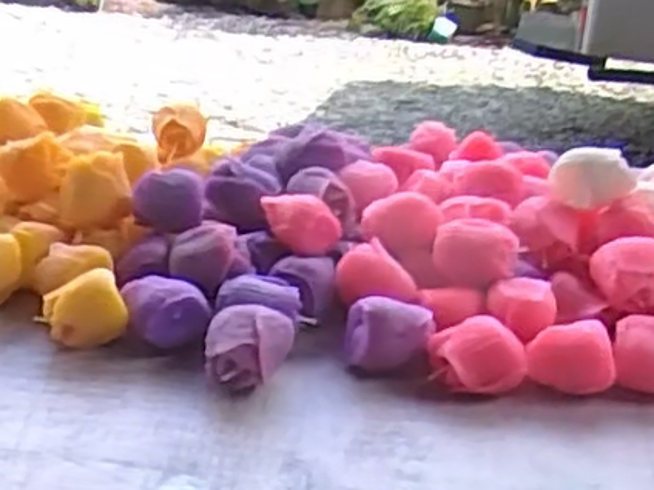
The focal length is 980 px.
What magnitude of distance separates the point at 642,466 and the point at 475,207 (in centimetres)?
18.1

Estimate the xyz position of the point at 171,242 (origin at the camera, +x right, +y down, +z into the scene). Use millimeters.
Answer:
(-84, -1, 530)

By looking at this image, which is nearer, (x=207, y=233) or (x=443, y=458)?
(x=443, y=458)

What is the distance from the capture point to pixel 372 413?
1.506ft

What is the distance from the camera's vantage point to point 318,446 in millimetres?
426

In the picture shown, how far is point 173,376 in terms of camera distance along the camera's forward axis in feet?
1.56

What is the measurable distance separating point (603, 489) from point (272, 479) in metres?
0.14

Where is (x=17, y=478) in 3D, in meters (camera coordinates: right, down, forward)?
(-0.124, 0.093, 0.395)

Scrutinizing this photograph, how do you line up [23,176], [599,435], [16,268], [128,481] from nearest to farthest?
1. [128,481]
2. [599,435]
3. [16,268]
4. [23,176]

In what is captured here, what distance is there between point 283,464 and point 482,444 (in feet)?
0.30

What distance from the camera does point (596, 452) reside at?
0.44 meters

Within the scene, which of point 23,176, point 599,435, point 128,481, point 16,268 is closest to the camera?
point 128,481

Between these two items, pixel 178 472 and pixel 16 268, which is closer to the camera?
pixel 178 472

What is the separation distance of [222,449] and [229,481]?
2.3cm

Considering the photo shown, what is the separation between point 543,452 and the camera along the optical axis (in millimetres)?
437

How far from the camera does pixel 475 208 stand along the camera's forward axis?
55.6 cm

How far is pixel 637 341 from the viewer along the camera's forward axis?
0.48 meters

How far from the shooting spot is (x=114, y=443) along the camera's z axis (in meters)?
0.42

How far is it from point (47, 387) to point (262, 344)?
0.10 meters

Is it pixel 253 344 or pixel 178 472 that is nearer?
pixel 178 472

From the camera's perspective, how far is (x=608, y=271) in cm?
51.0

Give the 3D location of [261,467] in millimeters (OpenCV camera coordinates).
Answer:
(-27, 93, 410)

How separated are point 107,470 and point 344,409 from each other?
0.11 meters
